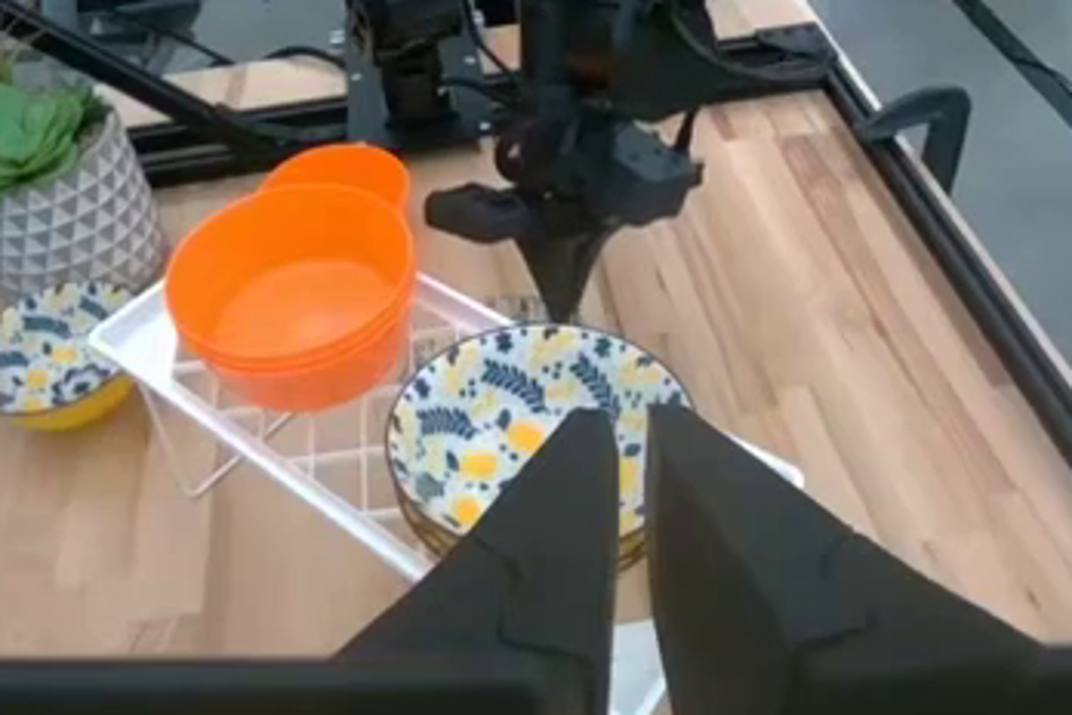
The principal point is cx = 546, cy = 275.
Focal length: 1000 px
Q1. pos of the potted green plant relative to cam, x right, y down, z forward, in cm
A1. (-33.9, -7.4, 67.5)

